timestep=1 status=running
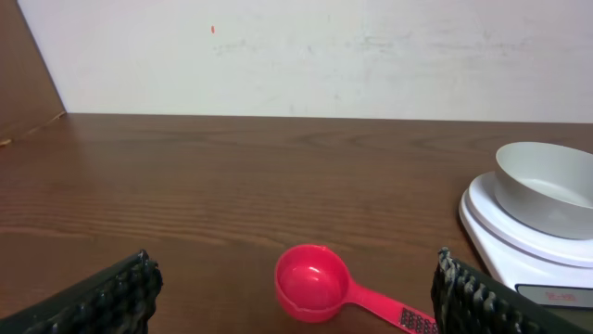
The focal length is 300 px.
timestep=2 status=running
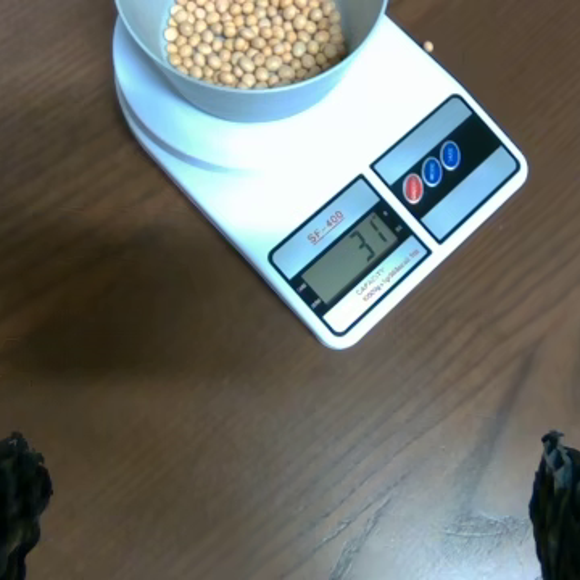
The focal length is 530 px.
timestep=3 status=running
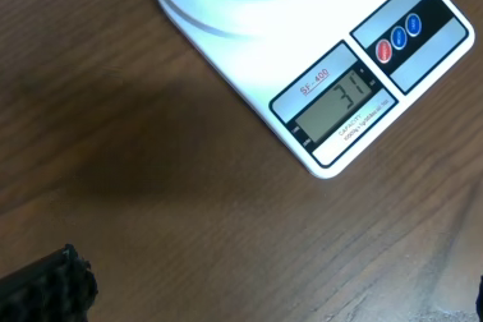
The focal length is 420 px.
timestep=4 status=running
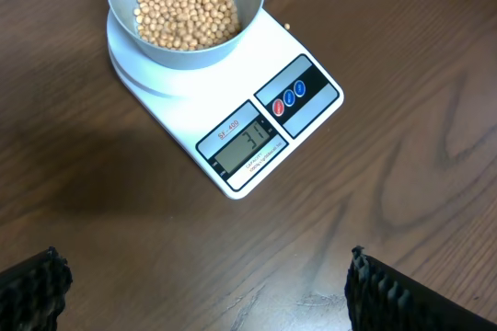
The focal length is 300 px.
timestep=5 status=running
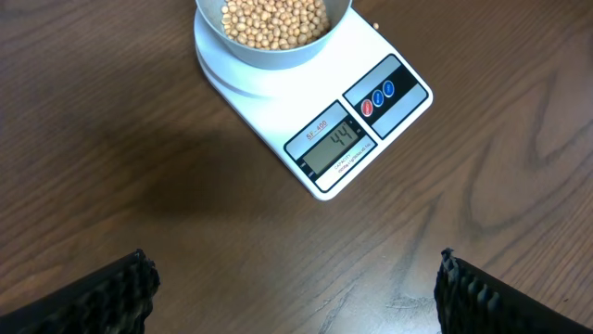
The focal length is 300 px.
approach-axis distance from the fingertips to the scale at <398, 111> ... 202 millimetres
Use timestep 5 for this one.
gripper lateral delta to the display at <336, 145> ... Right: 34 millimetres
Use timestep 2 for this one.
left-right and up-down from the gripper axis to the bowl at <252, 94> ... Left: 17 millimetres, up: 50 millimetres
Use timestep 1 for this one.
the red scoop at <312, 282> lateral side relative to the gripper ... Right
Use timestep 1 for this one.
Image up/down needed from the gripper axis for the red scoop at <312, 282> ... Down
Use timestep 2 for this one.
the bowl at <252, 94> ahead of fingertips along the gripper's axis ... 158 millimetres
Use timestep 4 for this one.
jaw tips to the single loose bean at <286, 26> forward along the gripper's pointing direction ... 278 millimetres
